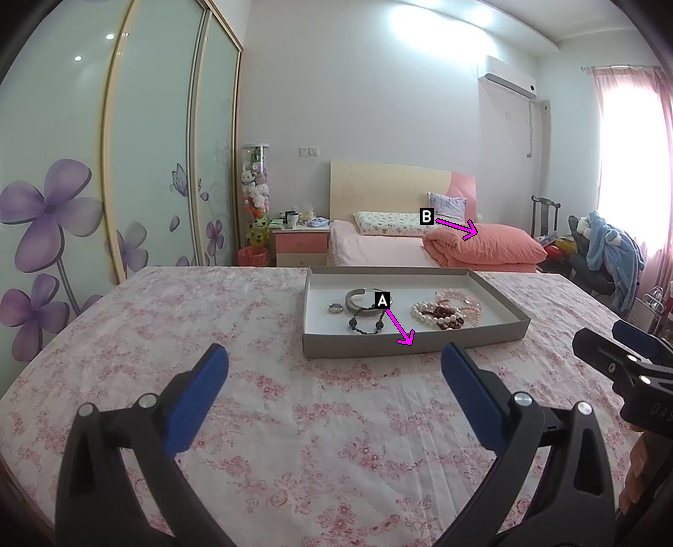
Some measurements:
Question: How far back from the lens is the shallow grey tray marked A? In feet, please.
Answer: 0.9 feet, roughly.

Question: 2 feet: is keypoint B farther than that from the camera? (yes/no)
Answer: Yes.

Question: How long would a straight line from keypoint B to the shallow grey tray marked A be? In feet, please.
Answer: 4.3 feet

